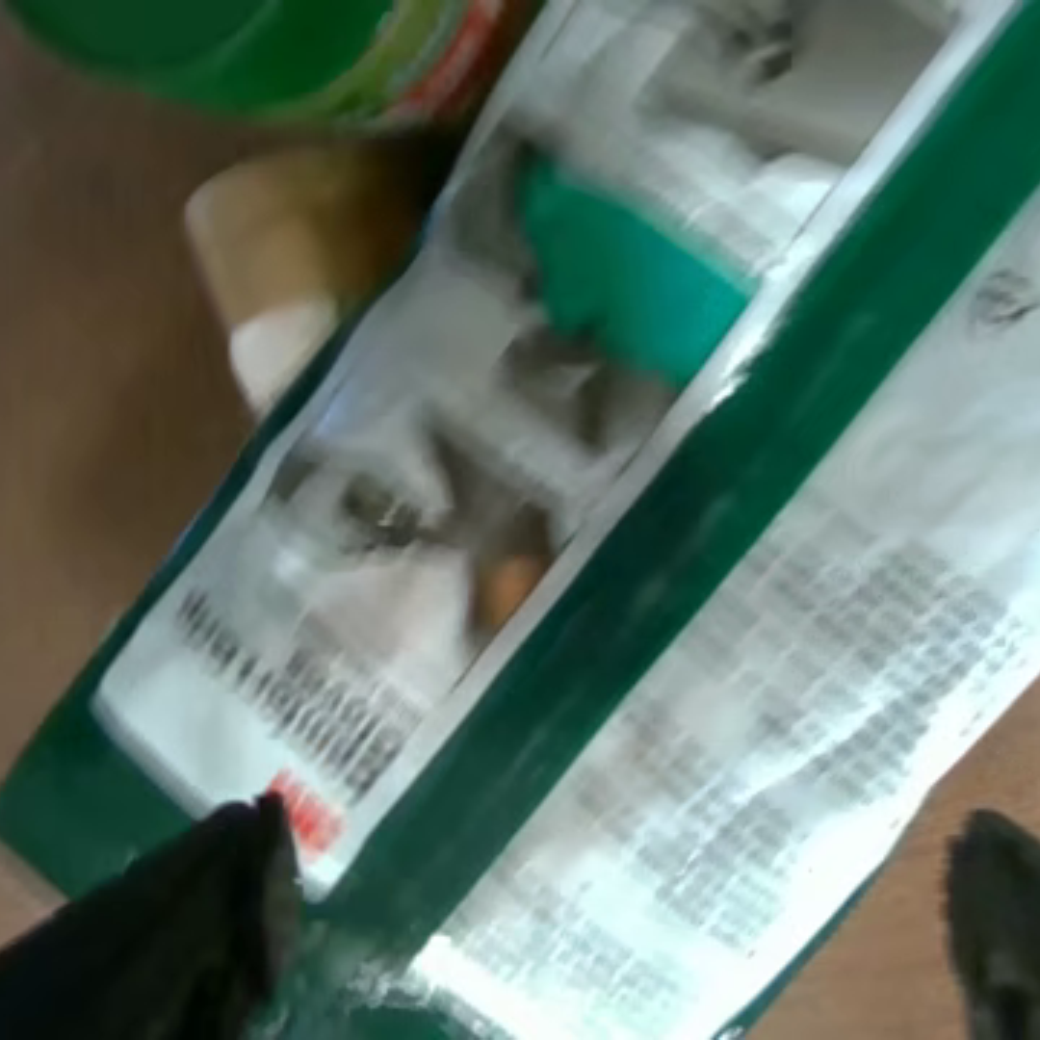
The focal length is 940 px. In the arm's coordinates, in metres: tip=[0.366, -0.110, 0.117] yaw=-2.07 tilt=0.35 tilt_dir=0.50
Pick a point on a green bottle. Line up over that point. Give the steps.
Green bottle: at (339, 62)
Where the gripper would land: (708, 655)
Offset right in the image: about -0.059 m
Offset up in the image: about 0.090 m
Image right, in the arm's axes = (cos(yaw), sin(yaw)) = (cos(-2.07), sin(-2.07)) = (-0.479, -0.878)
Image up, in the arm's axes = (-sin(yaw), cos(yaw)) = (0.878, -0.479)
Move = offset right * image right + offset up * image up = -0.059 * (-0.479, -0.878) + 0.090 * (0.878, -0.479) = (0.107, 0.009) m
Goal = tip + move = (0.366, -0.110) + (0.107, 0.009) = (0.473, -0.101) m
Distance to move = sqrt(0.107^2 + 0.009^2) = 0.107 m
Lined up before the move (within 0.02 m)? 0.107 >= 0.02, so no
